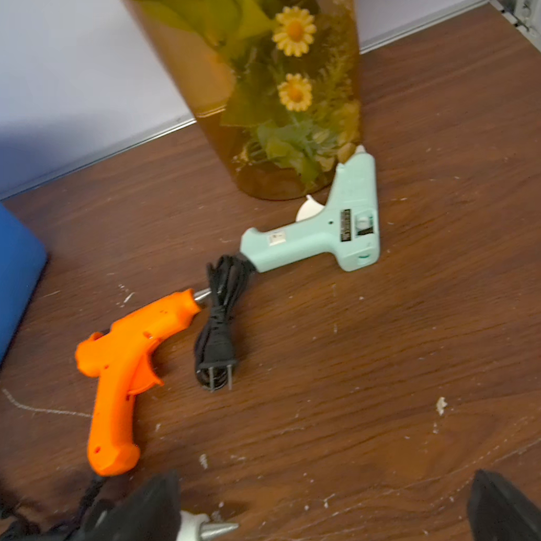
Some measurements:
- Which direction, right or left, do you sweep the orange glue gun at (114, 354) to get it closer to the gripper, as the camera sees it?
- Right.
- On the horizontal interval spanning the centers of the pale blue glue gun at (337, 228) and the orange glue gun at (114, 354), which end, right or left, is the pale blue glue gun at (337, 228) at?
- Right.
